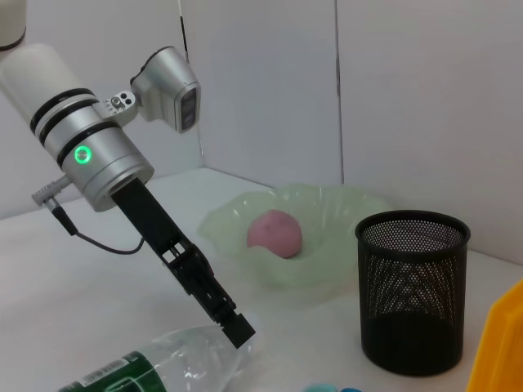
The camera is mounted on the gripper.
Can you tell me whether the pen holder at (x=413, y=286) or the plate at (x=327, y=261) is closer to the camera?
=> the pen holder
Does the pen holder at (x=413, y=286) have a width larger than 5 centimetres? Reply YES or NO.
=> YES
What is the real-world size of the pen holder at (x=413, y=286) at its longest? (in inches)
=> about 5.0 inches
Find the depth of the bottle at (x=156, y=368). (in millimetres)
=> about 343 millimetres
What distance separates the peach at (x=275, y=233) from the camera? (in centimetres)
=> about 56.9 centimetres
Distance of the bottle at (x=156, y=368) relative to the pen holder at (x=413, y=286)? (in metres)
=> about 0.187 metres
